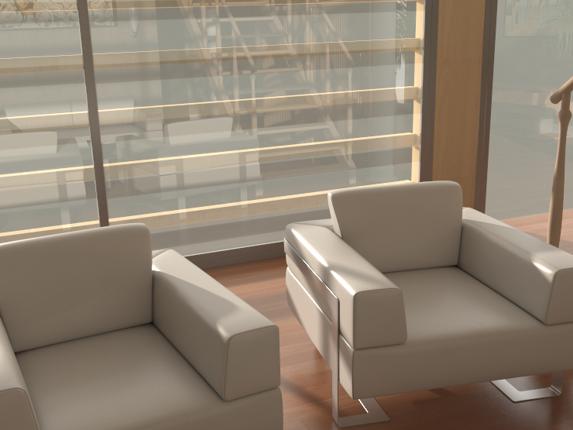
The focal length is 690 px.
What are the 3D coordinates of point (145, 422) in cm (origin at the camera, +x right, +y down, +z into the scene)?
(-38, 57, 185)

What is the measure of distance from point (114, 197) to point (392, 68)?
193 centimetres

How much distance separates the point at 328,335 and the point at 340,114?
2117mm

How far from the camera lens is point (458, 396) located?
2695 millimetres

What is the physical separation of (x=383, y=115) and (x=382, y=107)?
0.17 feet

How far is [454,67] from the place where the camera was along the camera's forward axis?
4.59 m

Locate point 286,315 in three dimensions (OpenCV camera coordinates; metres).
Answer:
(0.00, 0.51, 3.47)

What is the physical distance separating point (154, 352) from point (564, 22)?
399 cm

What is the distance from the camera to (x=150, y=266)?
243cm

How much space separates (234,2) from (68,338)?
2.31 metres

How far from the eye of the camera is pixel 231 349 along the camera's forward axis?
75.4 inches

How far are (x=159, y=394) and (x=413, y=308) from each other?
102cm

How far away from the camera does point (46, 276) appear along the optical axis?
7.39ft

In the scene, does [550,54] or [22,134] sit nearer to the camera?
[22,134]

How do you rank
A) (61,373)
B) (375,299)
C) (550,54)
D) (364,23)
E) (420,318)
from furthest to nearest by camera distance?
(550,54) → (364,23) → (420,318) → (375,299) → (61,373)

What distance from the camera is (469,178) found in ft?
15.9

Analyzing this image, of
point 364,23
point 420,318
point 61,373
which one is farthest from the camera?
point 364,23

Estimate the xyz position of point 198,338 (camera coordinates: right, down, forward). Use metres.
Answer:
(-0.27, 0.38, 2.07)

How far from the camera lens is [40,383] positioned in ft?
6.61

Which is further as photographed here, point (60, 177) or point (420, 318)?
point (60, 177)

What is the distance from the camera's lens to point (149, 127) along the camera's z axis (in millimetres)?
3846

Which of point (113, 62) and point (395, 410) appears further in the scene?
point (113, 62)

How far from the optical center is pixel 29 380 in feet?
6.71
